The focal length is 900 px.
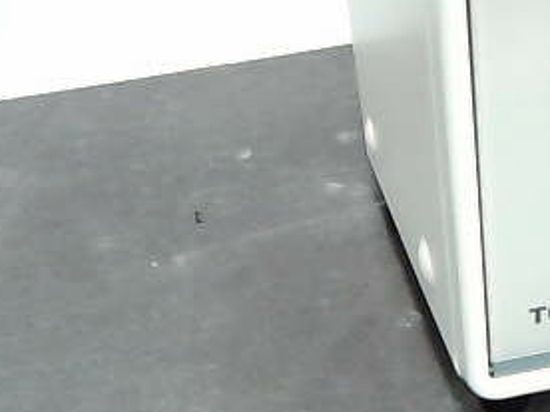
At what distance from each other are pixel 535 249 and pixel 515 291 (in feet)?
0.048

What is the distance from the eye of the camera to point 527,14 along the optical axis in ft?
0.740

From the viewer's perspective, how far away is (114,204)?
0.525 m

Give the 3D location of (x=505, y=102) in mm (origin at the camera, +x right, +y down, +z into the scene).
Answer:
(60, -27, 236)

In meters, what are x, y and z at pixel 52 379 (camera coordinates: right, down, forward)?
(-0.090, 0.071, 0.375)

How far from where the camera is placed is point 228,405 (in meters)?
0.339

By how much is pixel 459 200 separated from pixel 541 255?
0.032m

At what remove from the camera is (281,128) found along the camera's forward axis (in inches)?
23.11

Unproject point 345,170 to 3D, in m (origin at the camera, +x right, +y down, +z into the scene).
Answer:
(0.040, -0.020, 0.513)

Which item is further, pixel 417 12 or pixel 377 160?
pixel 377 160

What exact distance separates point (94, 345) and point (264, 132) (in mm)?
233

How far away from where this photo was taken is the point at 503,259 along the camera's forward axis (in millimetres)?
257

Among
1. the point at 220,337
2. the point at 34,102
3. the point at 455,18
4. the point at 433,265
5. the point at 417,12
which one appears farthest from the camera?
the point at 34,102

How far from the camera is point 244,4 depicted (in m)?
0.719

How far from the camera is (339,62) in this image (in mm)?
693

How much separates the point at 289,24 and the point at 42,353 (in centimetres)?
40.5

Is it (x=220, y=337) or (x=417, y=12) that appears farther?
(x=220, y=337)

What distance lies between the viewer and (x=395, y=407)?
1.051 ft

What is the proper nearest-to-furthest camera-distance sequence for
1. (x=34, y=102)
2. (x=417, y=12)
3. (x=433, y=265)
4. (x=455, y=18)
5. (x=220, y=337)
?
(x=455, y=18) < (x=417, y=12) < (x=433, y=265) < (x=220, y=337) < (x=34, y=102)

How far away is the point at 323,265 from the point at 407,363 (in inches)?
3.53

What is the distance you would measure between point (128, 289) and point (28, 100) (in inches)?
13.26

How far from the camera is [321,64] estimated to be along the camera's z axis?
0.694 metres

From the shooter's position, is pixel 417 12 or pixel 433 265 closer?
pixel 417 12
